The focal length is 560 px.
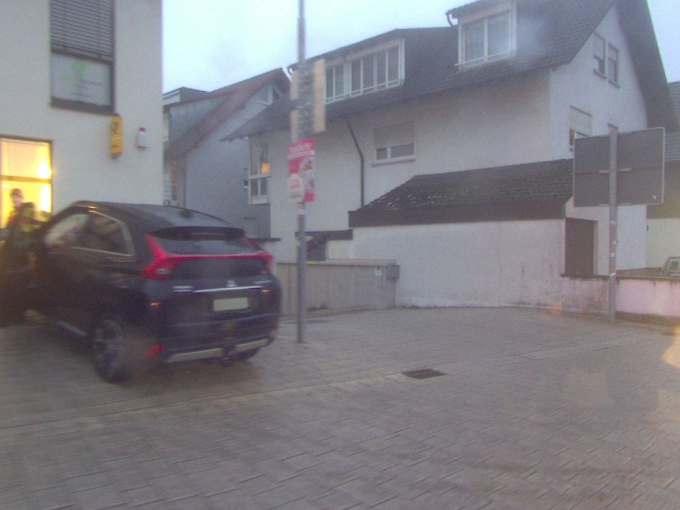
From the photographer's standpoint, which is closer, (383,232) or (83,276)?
(83,276)

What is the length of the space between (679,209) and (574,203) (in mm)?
20742

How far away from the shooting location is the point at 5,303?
5.85 meters

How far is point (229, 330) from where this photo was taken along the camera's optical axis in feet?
17.7

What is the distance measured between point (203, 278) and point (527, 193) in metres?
11.0

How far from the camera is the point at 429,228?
51.3ft

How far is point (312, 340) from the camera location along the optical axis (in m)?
7.94

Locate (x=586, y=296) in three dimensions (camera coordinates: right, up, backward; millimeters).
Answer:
(5611, -905, -13022)

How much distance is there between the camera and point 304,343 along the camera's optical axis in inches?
301

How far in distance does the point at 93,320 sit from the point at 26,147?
6146mm

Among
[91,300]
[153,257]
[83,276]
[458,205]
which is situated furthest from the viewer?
[458,205]

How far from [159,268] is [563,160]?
13.9m

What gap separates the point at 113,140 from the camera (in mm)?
10602

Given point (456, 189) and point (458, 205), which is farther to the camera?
point (456, 189)

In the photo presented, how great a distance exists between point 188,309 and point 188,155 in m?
25.3

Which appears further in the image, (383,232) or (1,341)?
(383,232)

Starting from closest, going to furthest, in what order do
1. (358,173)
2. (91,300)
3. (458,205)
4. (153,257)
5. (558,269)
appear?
(153,257) → (91,300) → (558,269) → (458,205) → (358,173)

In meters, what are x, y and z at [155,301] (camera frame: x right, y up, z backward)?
(-1.64, -0.40, -4.91)

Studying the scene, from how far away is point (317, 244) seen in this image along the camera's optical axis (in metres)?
18.5

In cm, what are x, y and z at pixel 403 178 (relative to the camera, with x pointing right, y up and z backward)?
(227, 267, -2024)

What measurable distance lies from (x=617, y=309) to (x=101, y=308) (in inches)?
418

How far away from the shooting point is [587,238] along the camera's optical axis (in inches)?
590

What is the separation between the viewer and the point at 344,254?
1762cm
